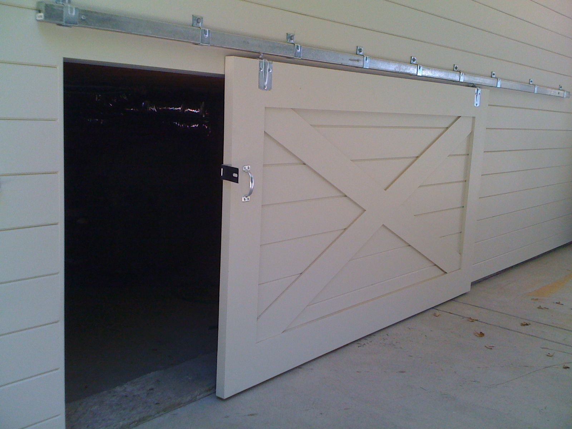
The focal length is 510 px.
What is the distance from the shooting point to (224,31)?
7.90ft

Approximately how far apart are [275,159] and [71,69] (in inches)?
89.6

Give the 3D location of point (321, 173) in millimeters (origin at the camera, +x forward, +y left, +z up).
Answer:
(2992, -211, 238)

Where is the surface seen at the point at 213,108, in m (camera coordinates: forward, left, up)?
(6.58, 0.93, 1.37)

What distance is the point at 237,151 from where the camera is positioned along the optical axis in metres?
2.50

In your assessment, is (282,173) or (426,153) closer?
(282,173)

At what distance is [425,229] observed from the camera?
3.96m

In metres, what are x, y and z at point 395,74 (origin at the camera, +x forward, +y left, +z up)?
(3.50, -0.75, 0.96)

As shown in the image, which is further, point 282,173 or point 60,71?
point 282,173

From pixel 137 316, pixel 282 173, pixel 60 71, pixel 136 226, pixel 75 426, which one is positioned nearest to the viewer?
pixel 60 71

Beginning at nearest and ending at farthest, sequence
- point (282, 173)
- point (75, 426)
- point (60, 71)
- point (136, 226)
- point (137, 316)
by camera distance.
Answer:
point (60, 71), point (75, 426), point (282, 173), point (137, 316), point (136, 226)

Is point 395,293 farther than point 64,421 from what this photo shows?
Yes

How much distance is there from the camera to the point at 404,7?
3432mm

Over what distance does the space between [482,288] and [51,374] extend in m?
3.90

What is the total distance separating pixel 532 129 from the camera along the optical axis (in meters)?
5.21

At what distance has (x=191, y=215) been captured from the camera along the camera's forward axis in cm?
657

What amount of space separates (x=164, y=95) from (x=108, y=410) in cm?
449

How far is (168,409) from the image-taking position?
2566 mm

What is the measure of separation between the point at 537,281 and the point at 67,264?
4.56 m

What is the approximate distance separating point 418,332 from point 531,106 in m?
2.81

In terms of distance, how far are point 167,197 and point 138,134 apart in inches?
41.8

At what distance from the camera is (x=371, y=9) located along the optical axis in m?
3.19

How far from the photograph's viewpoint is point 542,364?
329 centimetres
